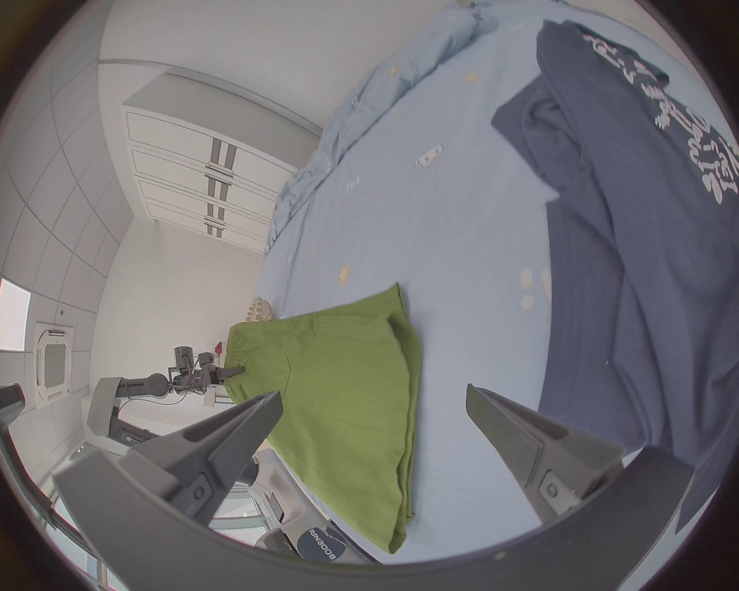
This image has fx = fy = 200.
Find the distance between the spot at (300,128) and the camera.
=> 129 cm
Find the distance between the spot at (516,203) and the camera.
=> 15 cm
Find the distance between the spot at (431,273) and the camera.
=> 21 cm
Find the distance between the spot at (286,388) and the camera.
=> 38 cm
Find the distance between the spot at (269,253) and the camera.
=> 127 cm
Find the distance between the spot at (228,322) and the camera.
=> 261 cm
